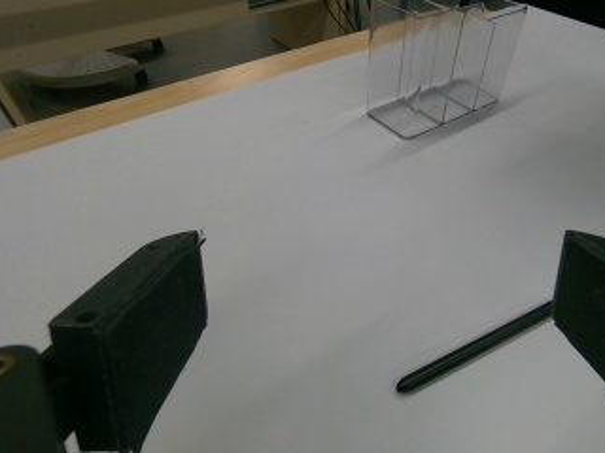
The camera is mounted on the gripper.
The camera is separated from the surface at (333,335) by 220 mm.
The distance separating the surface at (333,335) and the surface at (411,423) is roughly 58 mm.
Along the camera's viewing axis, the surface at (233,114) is 393 mm out.
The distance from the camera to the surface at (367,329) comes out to 221 mm.
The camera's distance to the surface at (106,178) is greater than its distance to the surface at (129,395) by 266 mm.
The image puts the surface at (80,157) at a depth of 353 mm.
